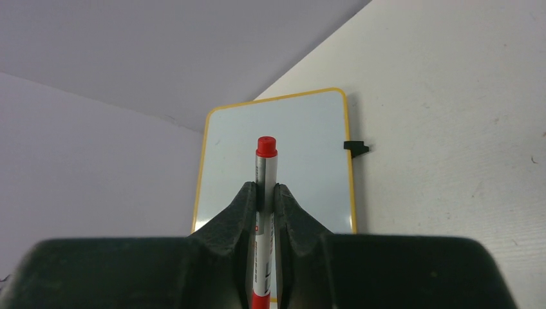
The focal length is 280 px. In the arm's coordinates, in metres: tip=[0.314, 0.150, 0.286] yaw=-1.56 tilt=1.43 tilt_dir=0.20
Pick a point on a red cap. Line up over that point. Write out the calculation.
Red cap: pixel (266, 151)
Where the gripper would land: (477, 239)
Gap right in the image: about 0.020 m, ignoring height (the point only appears left of the landing spot because of the viewpoint)
Gap up in the image: about 0.010 m
Image right, in the arm's axes = (cos(yaw), sin(yaw)) = (cos(-1.56), sin(-1.56)) = (0.011, -1.000)
Image up, in the arm's axes = (-sin(yaw), cos(yaw)) = (1.000, 0.011)
Move = gap right * image right + gap up * image up = 0.020 * (0.011, -1.000) + 0.010 * (1.000, 0.011) = (0.010, -0.020) m
Target = tip + move = (0.314, 0.150) + (0.010, -0.020) = (0.324, 0.130) m
Distance to move = sqrt(0.010^2 + (-0.020)^2) = 0.022 m
Lined up to begin with (within 0.02 m)? 0.022 >= 0.02, so no
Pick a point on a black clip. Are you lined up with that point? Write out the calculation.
Black clip: pixel (355, 146)
Where the gripper would land: (477, 239)
Gap right in the image: about -0.118 m
Gap up in the image: about 0.157 m
Image right, in the arm's axes = (cos(yaw), sin(yaw)) = (cos(-1.56), sin(-1.56)) = (0.011, -1.000)
Image up, in the arm's axes = (-sin(yaw), cos(yaw)) = (1.000, 0.011)
Move = gap right * image right + gap up * image up = -0.118 * (0.011, -1.000) + 0.157 * (1.000, 0.011) = (0.156, 0.120) m
Target = tip + move = (0.314, 0.150) + (0.156, 0.120) = (0.470, 0.270) m
Distance to move = sqrt(0.156^2 + 0.120^2) = 0.197 m
Lined up (within 0.02 m)? 0.197 >= 0.02, so no
